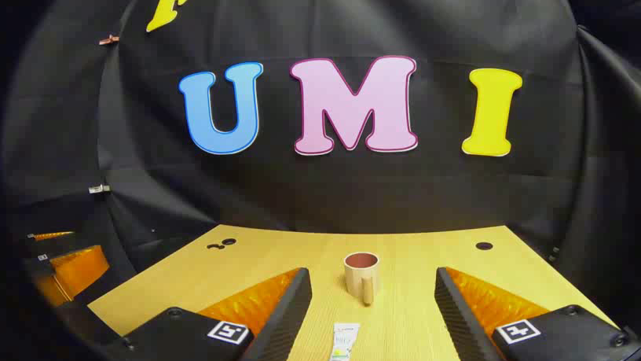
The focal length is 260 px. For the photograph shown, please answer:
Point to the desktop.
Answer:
[418, 355]

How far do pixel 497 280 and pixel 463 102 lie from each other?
0.554m

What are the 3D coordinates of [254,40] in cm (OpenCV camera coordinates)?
(-22.0, -45.8, 63.0)

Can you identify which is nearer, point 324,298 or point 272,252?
point 324,298

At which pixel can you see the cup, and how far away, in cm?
[362,274], 47.4 cm

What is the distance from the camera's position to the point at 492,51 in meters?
0.516

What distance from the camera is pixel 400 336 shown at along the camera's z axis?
1.185ft

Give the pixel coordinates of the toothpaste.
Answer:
(342, 351)

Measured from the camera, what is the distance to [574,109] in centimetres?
49.5

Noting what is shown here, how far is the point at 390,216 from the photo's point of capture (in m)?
0.774

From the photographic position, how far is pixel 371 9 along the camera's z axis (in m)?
0.549

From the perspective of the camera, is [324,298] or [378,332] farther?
[324,298]

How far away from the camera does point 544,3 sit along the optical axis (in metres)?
0.373

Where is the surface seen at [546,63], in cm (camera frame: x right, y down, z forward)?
(70.2, -41.9, 47.2)

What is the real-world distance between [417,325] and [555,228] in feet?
2.514

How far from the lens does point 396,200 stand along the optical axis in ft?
2.449

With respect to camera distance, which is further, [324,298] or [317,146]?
[317,146]

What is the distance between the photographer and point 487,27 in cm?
49.0

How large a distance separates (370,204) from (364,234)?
134mm

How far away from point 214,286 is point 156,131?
0.610 metres
